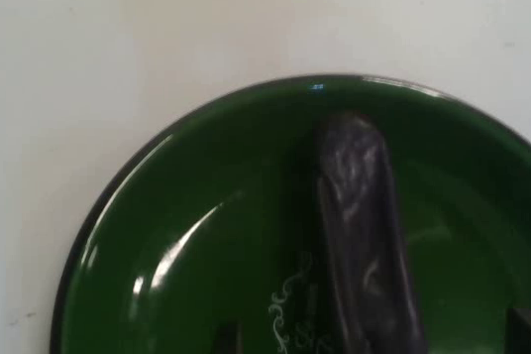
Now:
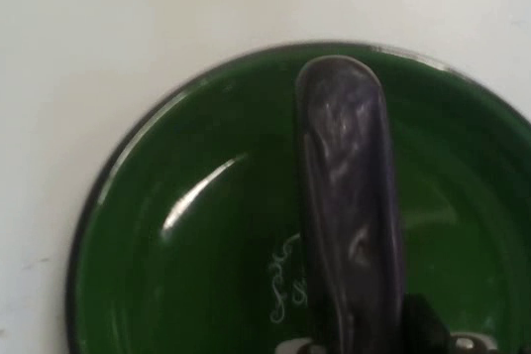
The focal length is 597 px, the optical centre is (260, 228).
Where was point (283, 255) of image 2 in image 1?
[284, 296]
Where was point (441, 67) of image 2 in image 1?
[435, 95]
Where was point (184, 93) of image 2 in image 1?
[171, 135]
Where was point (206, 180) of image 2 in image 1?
[199, 222]
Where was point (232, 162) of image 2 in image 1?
[225, 201]
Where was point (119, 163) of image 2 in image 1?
[105, 210]
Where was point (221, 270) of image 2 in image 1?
[218, 317]
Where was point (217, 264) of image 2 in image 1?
[213, 311]
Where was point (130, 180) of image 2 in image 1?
[117, 228]
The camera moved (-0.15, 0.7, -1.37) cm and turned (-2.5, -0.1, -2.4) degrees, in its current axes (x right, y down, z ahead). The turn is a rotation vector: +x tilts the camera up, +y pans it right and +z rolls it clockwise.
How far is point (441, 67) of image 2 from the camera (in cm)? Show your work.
Same point in image 1: (435, 95)
Lens distortion: small
Corrected for the turn = (435, 95) rotated by (2.5, 0.1, 2.4) degrees = (444, 75)
Disparity in y = 75 - 67 = 8 px, too small to triangulate
Estimated depth ≈ 27.4 cm
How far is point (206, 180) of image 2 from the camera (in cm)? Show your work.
Same point in image 1: (199, 222)
Lens distortion: small
Corrected for the turn = (199, 222) rotated by (2.5, 0.1, 2.4) degrees = (201, 193)
Disparity in y = 193 - 180 = 13 px
Pixels from centre = 193 - 228 = -35 px
Depth = (focal length · move down - pixels from centre · move ahead) / disparity = (597 · 0.7 - (-35) · (-1.37)) / 13 = (417.9 - 47.95) / 13 = 369.95 / 13 = 28.5 cm
